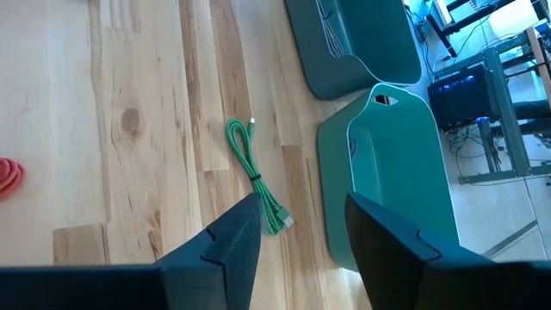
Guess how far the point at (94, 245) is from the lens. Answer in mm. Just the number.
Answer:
257
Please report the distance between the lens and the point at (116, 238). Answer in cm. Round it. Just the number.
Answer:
27
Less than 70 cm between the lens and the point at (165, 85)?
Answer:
yes
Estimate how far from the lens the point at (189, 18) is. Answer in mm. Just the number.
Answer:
367
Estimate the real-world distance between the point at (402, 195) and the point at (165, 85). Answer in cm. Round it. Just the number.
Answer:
43
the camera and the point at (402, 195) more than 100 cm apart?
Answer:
no
